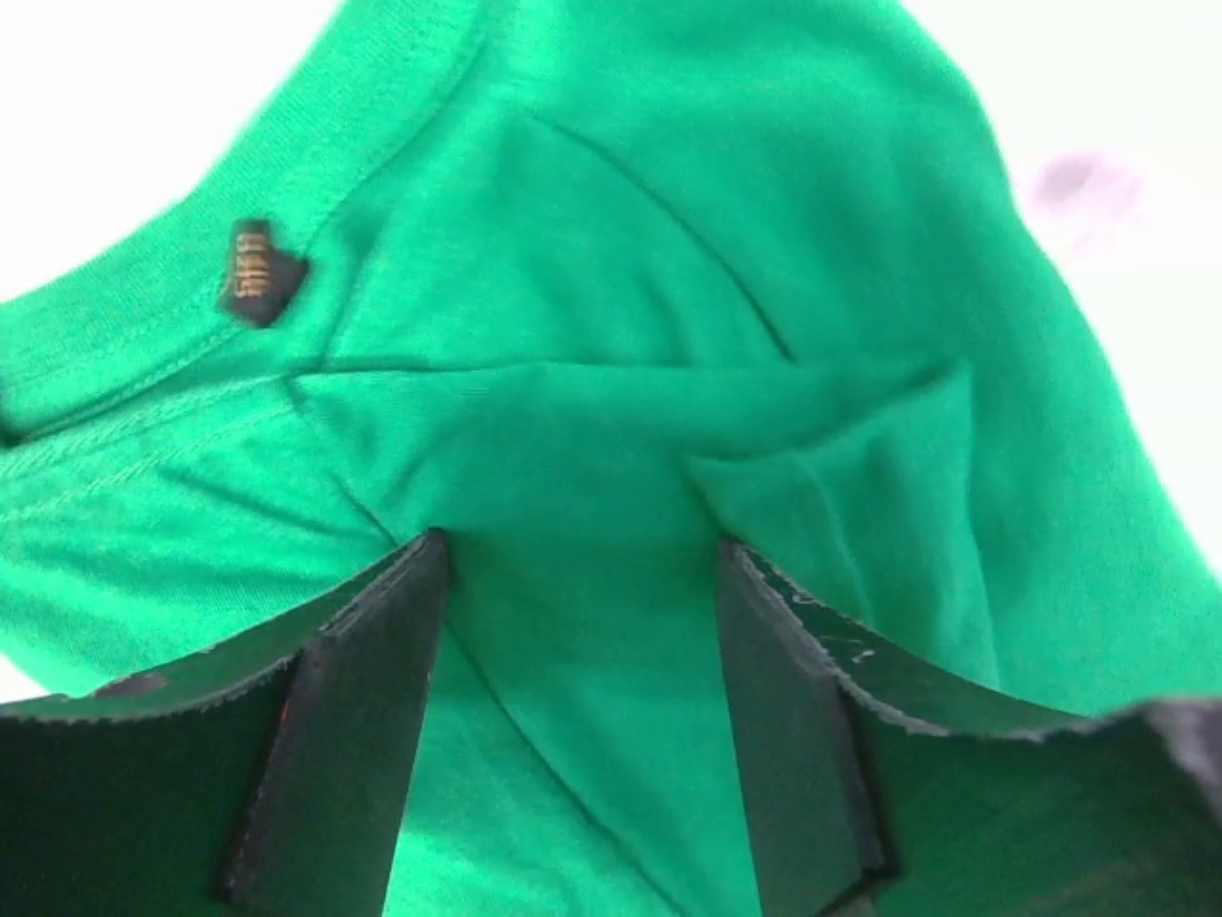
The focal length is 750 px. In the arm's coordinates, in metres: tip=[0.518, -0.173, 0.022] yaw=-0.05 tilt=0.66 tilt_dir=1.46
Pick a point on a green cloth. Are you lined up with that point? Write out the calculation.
Green cloth: at (680, 272)
Going straight down, the gripper lands at: (578, 552)
Gap right in the picture ≈ 0.018 m
Gap up in the picture ≈ 0.054 m
Picture right, in the arm's axes = (cos(yaw), sin(yaw)) = (cos(-0.05), sin(-0.05)) = (0.999, -0.050)
Picture up, in the arm's axes = (-sin(yaw), cos(yaw)) = (0.050, 0.999)
Move = gap right * picture right + gap up * picture up = 0.018 * (0.999, -0.050) + 0.054 * (0.050, 0.999) = (0.021, 0.053) m
New position = tip + move = (0.518, -0.173) + (0.021, 0.053) = (0.539, -0.120) m
Distance to move = sqrt(0.021^2 + 0.053^2) = 0.057 m
Lined up (within 0.02 m)? 0.057 >= 0.02, so no
